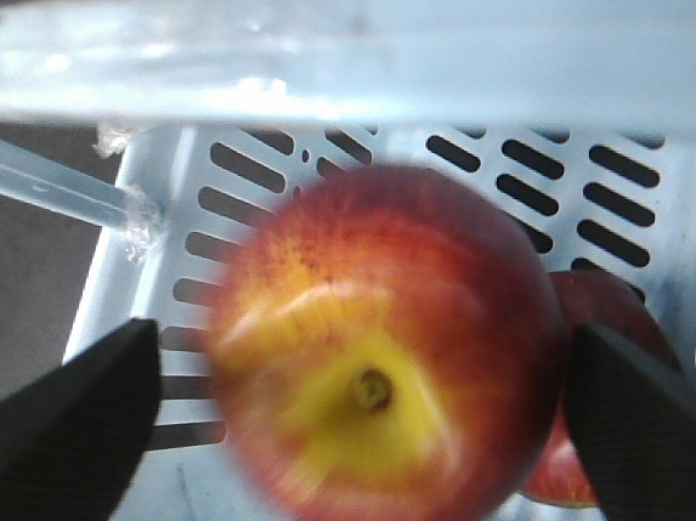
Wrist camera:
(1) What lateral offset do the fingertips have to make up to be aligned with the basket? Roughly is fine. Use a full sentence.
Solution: The lateral offset of the basket from the gripper fingertips is 12 cm right.
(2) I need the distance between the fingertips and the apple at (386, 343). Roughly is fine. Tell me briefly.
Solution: Distance from the fingertips to the apple at (386, 343): 3 cm.
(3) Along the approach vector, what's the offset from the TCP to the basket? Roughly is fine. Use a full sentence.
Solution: The gripper's remaining advance to be level with the basket is 15 cm.
